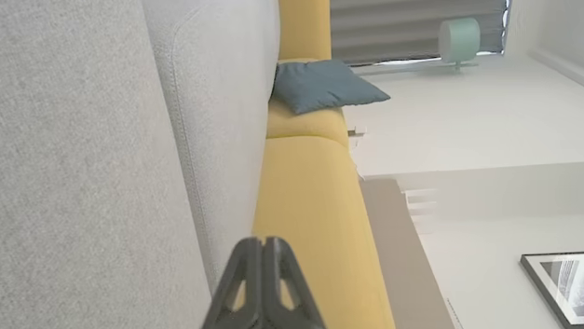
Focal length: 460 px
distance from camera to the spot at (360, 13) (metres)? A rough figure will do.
around 3.75 metres
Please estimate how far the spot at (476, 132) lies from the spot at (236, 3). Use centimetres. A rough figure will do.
around 179 centimetres
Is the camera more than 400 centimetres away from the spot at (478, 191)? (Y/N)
N
